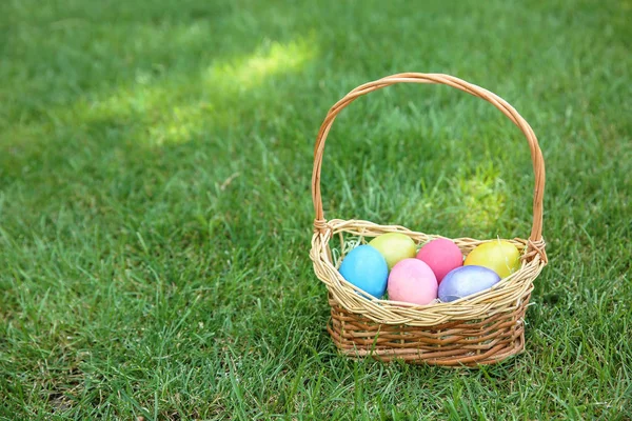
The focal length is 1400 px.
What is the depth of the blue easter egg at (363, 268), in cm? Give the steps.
Endpoints: (341, 262), (386, 288)
Real span ≈ 5.1 cm
Span in the image = √((386 - 341)² + (288 - 262)²) = 52 px
Depth = focal length × real span / span in the image = 1400 × 5.1 / 52 = 137.3 cm
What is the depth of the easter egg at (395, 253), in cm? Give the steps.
Endpoints: (369, 242), (416, 252)
Real span ≈ 4.8 cm
Span in the image = √((416 - 369)² + (252 - 242)²) = 48 px
Depth = focal length × real span / span in the image = 1400 × 4.8 / 48 = 140.0 cm
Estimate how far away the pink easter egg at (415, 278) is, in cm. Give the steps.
Endpoints: (387, 283), (437, 283)
Real span ≈ 4.8 cm
Span in the image = 437 - 387 = 50 px
Depth = focal length × real span / span in the image = 1400 × 4.8 / 50 = 134.4 cm
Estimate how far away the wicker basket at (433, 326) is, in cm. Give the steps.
Endpoints: (431, 74), (431, 365)
Real span ≈ 27.3 cm
Span in the image = 365 - 74 = 291 px
Depth = focal length × real span / span in the image = 1400 × 27.3 / 291 = 131.3 cm
